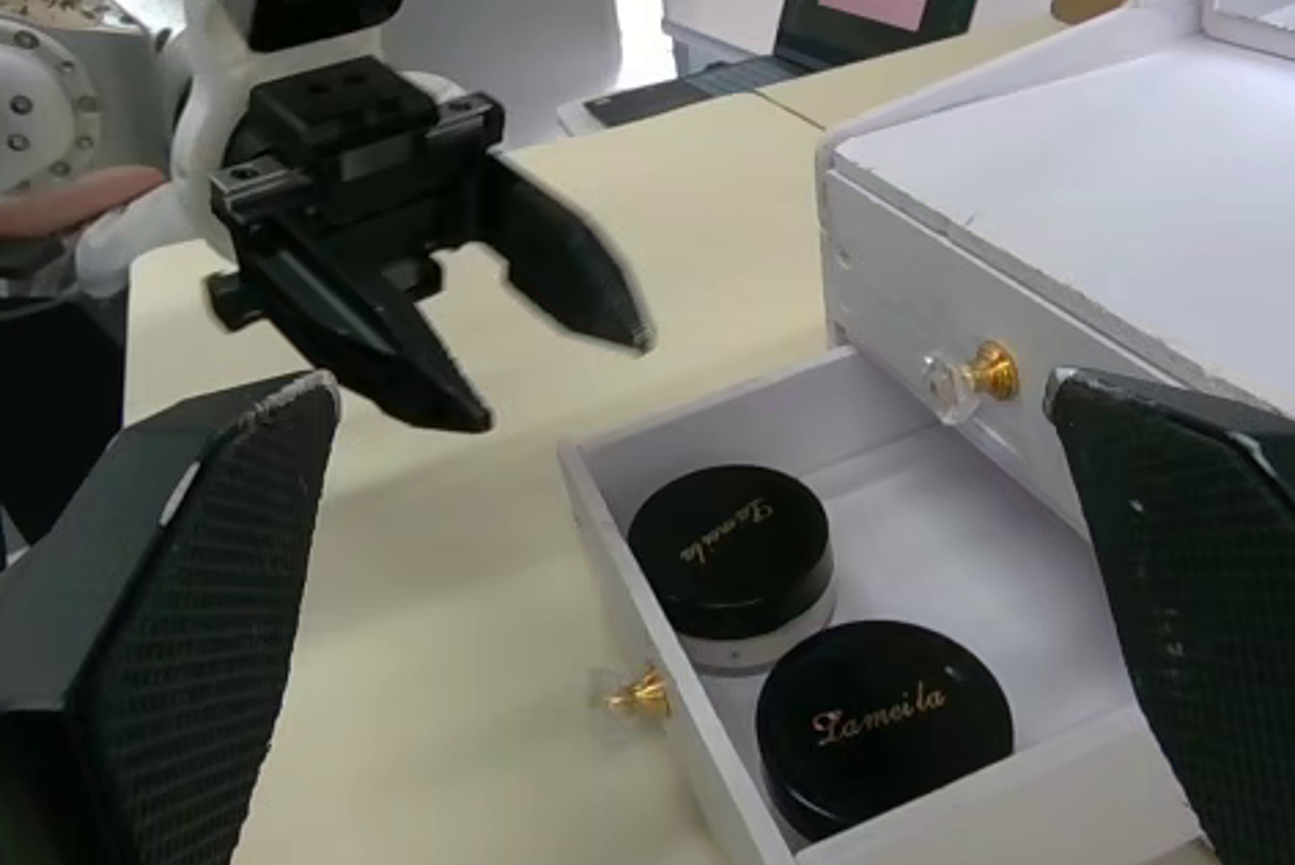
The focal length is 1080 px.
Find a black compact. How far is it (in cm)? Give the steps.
Pixel: (884, 712)
Endpoints: (764, 762), (983, 666)
Span in pixels = √((983 - 764)² + (762 - 666)²) = 239 px
True span ≈ 5.2 cm
Depth = focal length × true span / span in pixels = 1080 × 5.2 / 239 = 23.5 cm
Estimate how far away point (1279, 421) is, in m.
0.080
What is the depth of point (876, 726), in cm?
22.7
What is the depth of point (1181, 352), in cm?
18.6
